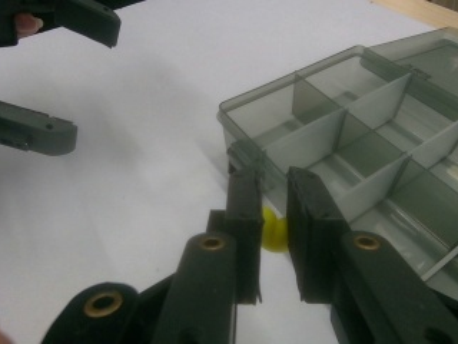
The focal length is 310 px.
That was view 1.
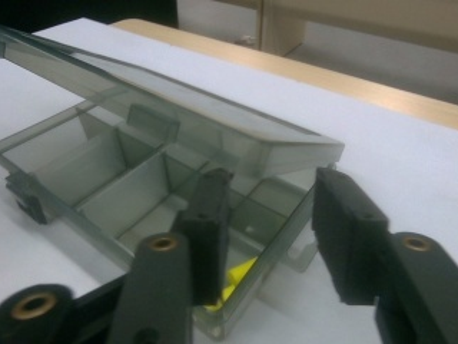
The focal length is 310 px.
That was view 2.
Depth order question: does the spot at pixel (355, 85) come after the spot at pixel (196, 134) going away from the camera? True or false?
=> true
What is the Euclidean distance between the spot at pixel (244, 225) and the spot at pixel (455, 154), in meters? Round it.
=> 0.21
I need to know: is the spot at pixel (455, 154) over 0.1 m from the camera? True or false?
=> true
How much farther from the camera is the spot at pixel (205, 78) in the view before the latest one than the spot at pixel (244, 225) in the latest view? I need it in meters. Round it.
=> 0.10
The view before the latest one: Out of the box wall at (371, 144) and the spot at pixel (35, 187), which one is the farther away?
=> spot at pixel (35, 187)
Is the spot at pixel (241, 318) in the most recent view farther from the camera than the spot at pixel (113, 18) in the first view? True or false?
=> false
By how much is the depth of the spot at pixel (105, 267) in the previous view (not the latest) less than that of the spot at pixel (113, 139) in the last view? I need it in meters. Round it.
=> 0.05
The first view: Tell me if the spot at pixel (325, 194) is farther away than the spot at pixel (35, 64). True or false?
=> false
